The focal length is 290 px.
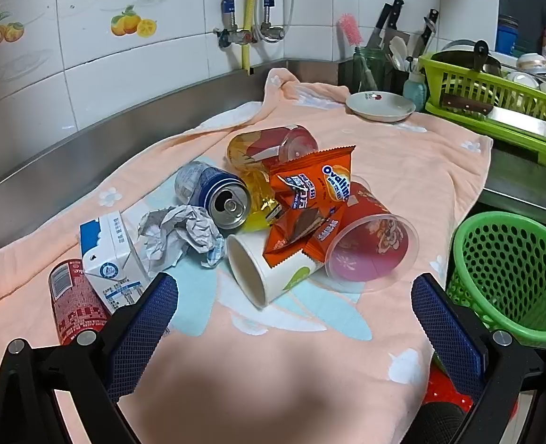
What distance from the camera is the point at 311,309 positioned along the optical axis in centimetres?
27.2

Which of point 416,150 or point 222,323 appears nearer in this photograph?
point 222,323

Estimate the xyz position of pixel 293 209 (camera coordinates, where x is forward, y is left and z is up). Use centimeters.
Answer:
(20.9, -1.5, 0.9)

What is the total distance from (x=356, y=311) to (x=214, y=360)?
140 millimetres

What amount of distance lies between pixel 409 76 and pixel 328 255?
0.708 meters

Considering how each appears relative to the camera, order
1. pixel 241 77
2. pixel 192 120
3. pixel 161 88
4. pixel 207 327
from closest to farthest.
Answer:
pixel 207 327
pixel 161 88
pixel 192 120
pixel 241 77

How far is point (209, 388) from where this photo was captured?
0.211 m

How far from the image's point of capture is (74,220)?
1.195ft

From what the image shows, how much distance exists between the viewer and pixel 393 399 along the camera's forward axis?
0.629 ft

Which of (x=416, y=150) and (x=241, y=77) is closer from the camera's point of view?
(x=416, y=150)

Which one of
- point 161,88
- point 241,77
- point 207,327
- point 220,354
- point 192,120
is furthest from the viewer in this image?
point 241,77

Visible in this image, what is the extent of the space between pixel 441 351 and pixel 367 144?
1.696 ft

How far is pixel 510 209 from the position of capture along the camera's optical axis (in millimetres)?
402

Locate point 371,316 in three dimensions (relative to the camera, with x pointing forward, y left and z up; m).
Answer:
(0.258, -0.092, -0.092)

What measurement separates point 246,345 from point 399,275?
175mm

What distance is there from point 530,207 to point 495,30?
62.7cm

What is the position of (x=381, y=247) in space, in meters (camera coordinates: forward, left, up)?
(0.293, -0.114, -0.028)

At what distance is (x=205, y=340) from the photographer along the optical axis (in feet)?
0.815

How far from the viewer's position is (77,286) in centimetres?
21.4

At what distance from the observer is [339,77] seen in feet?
2.404

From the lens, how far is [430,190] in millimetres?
409

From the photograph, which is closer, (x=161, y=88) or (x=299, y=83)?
(x=161, y=88)

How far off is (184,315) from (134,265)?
0.318 feet
